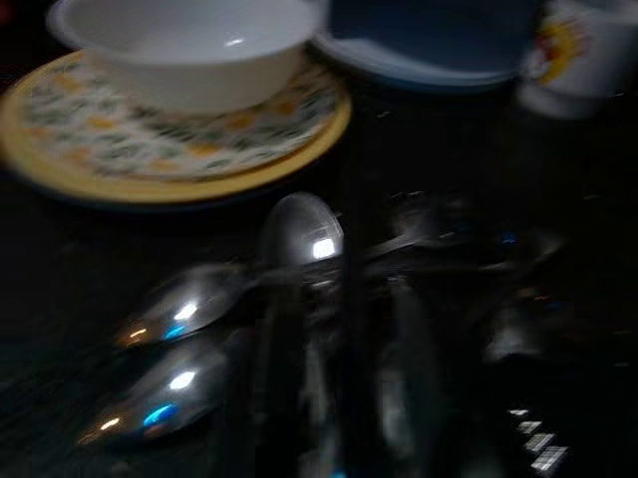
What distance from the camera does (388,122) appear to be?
11.86 inches

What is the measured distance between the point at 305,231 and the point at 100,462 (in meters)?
0.11

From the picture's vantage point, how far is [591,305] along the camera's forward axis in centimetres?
20.4

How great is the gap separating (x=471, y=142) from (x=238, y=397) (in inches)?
10.84

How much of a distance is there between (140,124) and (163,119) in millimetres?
14

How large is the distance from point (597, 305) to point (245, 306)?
6.96 inches

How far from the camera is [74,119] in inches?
9.09

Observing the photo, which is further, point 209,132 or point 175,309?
point 209,132

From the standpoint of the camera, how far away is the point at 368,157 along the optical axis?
0.27 m

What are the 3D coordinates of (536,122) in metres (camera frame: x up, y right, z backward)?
(0.087, 0.175, -0.324)

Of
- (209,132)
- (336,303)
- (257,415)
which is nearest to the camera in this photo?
(257,415)

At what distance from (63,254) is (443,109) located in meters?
0.28

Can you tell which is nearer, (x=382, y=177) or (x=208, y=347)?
(x=208, y=347)

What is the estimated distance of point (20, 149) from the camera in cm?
20.3

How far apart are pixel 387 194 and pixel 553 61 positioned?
0.586ft

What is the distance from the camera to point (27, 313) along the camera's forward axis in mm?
175

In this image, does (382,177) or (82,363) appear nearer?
(82,363)

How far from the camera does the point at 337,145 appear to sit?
0.27 meters

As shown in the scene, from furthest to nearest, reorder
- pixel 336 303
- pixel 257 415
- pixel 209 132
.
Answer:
pixel 209 132 > pixel 336 303 > pixel 257 415

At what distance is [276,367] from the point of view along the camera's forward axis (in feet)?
0.24

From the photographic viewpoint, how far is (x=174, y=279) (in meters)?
0.18

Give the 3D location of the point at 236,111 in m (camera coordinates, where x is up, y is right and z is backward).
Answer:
(0.074, -0.051, -0.249)

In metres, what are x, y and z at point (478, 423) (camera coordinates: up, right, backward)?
(-0.032, 0.027, -0.067)
